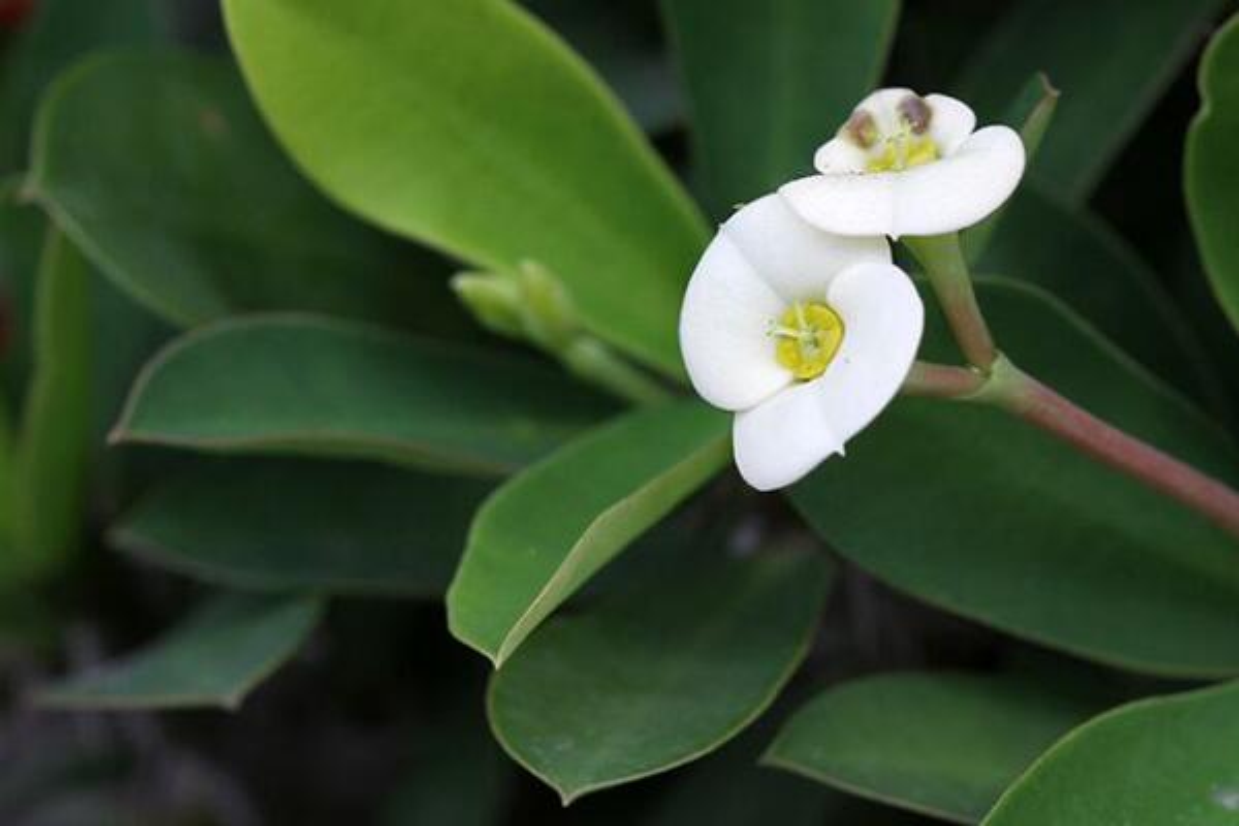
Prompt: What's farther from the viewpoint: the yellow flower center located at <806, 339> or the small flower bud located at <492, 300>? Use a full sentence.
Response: Between the yellow flower center located at <806, 339> and the small flower bud located at <492, 300>, the object deeper in the scene is the small flower bud.

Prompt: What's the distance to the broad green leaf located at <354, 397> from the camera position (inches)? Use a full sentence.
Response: The broad green leaf located at <354, 397> lies at roughly 8.2 in from the camera.

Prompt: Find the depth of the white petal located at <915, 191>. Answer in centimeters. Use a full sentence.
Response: The range from the camera to the white petal located at <915, 191> is 16.2 cm.

